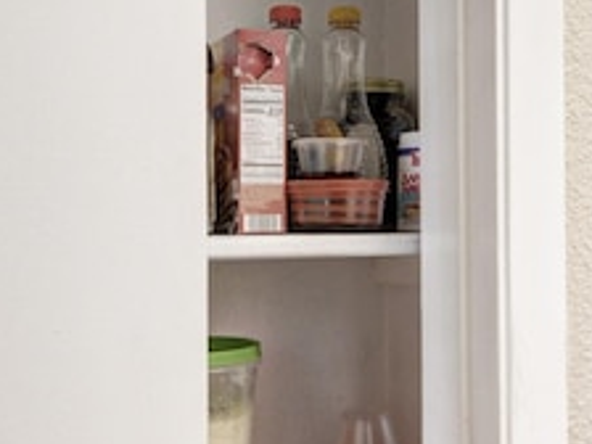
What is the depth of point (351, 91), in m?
0.850
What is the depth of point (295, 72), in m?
0.882
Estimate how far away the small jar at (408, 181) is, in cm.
75.5
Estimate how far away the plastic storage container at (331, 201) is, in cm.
74.9
